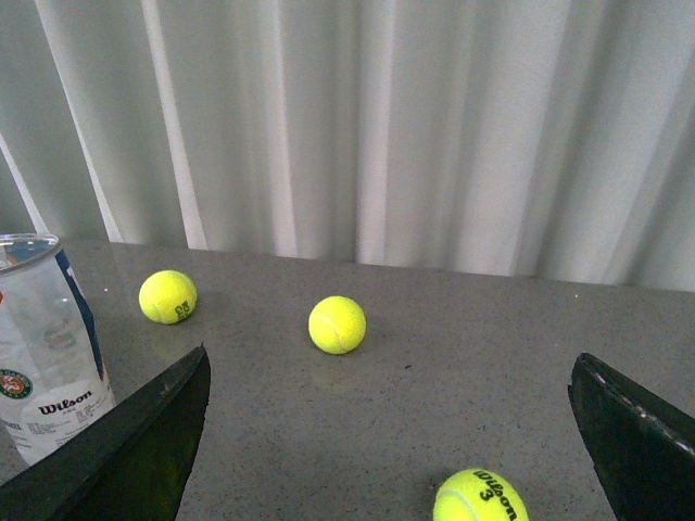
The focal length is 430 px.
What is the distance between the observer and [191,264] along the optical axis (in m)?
0.717

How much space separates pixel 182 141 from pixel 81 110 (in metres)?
0.155

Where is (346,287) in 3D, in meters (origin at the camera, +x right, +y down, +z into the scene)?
(-0.001, 0.032, 0.663)

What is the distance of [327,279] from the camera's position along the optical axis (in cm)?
68.2

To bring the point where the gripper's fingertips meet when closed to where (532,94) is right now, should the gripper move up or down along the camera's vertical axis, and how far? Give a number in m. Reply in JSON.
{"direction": "up", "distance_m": 0.241}

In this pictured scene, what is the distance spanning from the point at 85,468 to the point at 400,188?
0.613m

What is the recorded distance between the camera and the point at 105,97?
63.2 cm

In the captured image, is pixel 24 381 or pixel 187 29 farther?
pixel 187 29

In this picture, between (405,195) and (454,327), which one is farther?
(405,195)

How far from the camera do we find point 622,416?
8.2cm

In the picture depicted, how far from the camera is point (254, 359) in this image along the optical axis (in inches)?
20.29

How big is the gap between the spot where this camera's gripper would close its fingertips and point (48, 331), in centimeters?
27.5

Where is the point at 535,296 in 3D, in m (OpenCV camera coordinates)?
(0.281, 0.046, 0.645)

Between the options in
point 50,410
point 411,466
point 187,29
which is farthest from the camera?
point 187,29

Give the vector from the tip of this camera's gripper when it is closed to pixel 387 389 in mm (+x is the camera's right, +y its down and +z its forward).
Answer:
(35, 113, 376)

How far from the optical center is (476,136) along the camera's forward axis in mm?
608

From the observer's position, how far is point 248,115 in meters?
0.642

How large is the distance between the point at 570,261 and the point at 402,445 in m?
0.447

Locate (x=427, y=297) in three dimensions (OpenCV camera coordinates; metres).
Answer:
(0.117, 0.047, 0.638)

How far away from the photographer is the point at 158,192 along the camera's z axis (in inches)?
28.84

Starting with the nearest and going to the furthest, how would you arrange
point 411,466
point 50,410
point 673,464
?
point 673,464, point 50,410, point 411,466

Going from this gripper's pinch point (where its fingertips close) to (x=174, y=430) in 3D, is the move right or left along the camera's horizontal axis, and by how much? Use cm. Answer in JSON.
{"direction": "left", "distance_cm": 4.1}

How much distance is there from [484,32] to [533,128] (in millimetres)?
138

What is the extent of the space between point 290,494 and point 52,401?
0.200 metres

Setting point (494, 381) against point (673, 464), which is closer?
point (673, 464)

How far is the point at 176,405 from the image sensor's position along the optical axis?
0.082 meters

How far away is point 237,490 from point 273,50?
1.673ft
